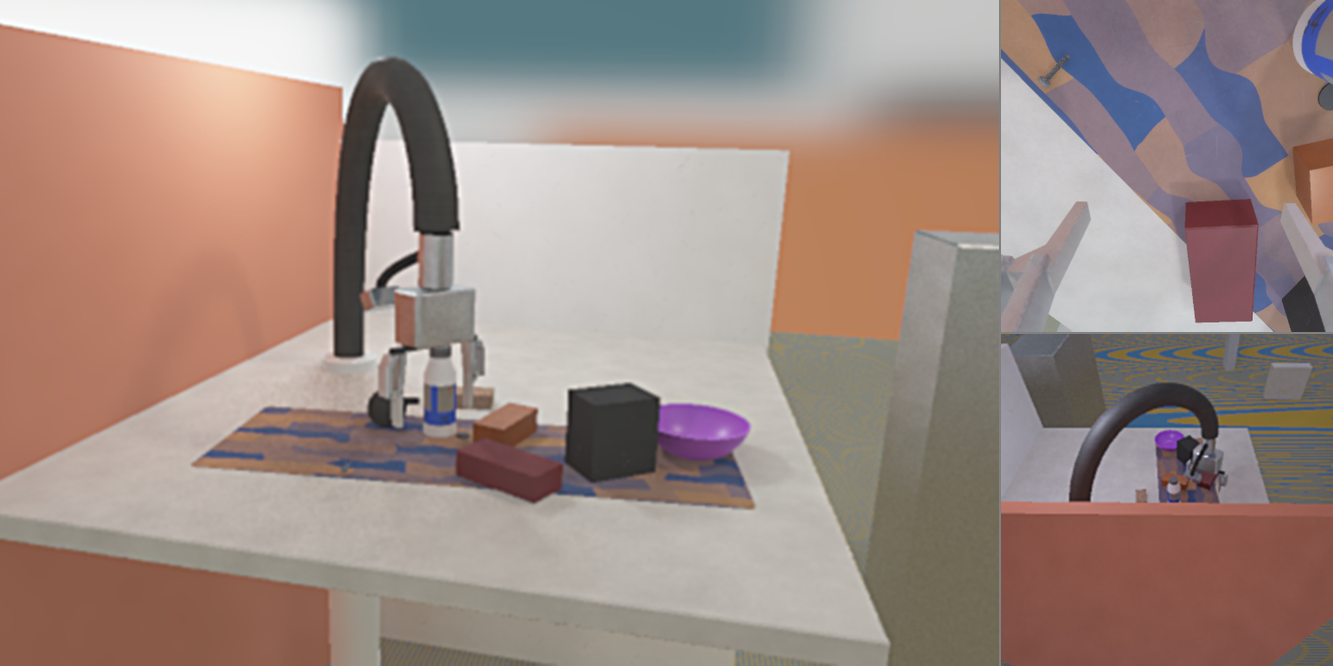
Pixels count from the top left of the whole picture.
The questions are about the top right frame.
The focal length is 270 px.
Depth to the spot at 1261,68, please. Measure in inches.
The spot at 1261,68 sits about 6.3 in away.
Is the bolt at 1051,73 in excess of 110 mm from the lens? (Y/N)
Y
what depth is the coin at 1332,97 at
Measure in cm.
Approximately 16.3 cm.
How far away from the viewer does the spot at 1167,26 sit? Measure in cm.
Maybe 15.5 cm.
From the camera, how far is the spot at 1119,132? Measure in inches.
7.5 in, roughly.
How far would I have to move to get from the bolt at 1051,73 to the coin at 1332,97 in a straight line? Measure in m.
approx 0.175 m
